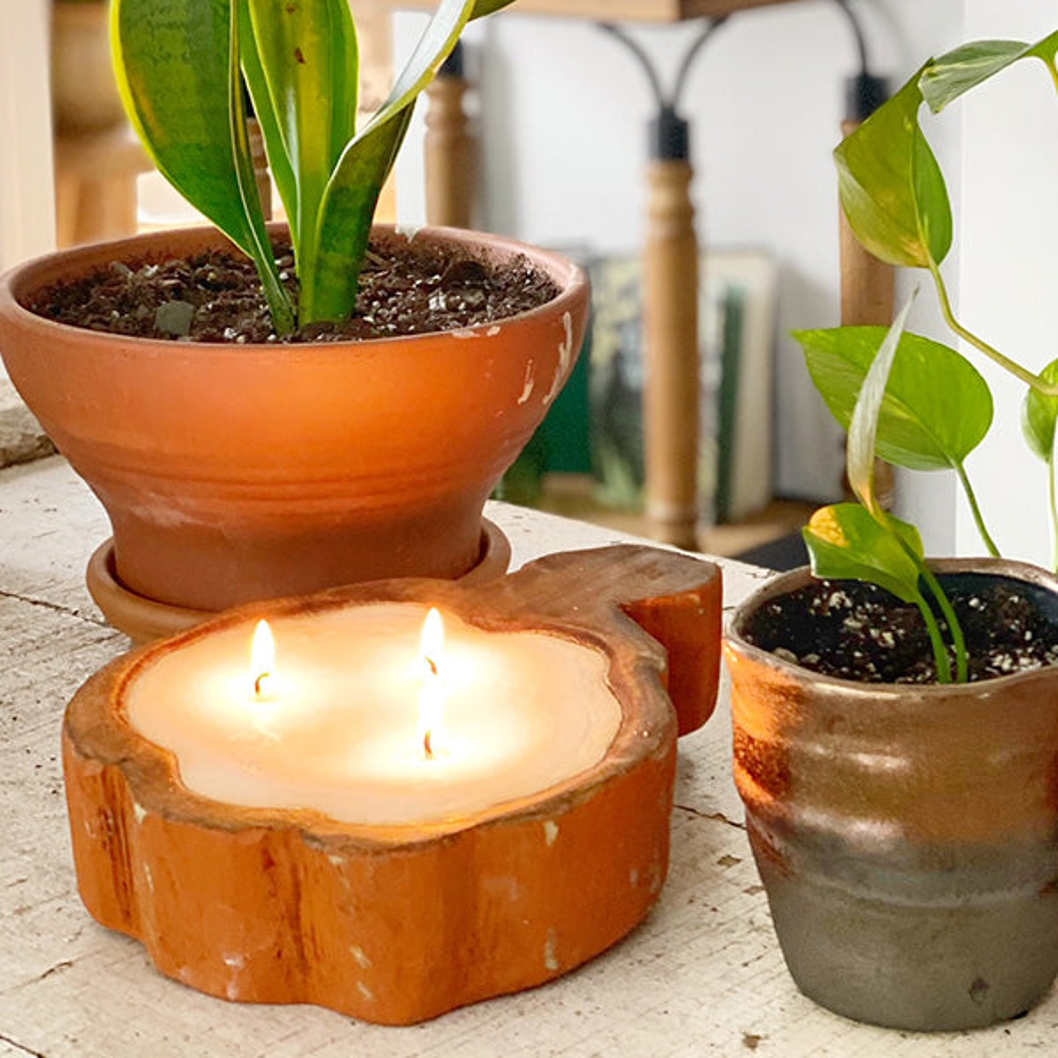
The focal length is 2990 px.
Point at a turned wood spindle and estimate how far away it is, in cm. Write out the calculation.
Position in the image: (672, 353)
Endpoints: (669, 159), (672, 543)
Apparent size = sqrt((672 - 669)^2 + (543 - 159)^2) = 384 px
Real size: about 24.7 cm
Depth = focal length * real size / apparent size = 2990 * 24.7 / 384 = 192.3 cm
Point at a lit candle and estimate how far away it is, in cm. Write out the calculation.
Position in the image: (378, 713)
Endpoints: (127, 713), (618, 716)
Apparent size = sqrt((618 - 127)^2 + (716 - 713)^2) = 491 px
Real size: about 14.4 cm
Depth = focal length * real size / apparent size = 2990 * 14.4 / 491 = 87.7 cm
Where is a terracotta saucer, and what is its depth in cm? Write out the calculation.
Position in the image: (180, 618)
Endpoints: (96, 603), (508, 558)
Apparent size = sqrt((508 - 96)^2 + (603 - 558)^2) = 414 px
Real size: about 14.3 cm
Depth = focal length * real size / apparent size = 2990 * 14.3 / 414 = 103.3 cm
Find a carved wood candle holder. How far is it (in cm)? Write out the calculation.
Position in the image: (424, 859)
Endpoints: (85, 891), (709, 706)
Apparent size = sqrt((709 - 85)^2 + (891 - 706)^2) = 651 px
Real size: about 18.2 cm
Depth = focal length * real size / apparent size = 2990 * 18.2 / 651 = 83.6 cm
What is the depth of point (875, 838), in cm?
79.2
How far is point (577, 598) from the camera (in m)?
0.94
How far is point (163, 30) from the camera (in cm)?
102.4
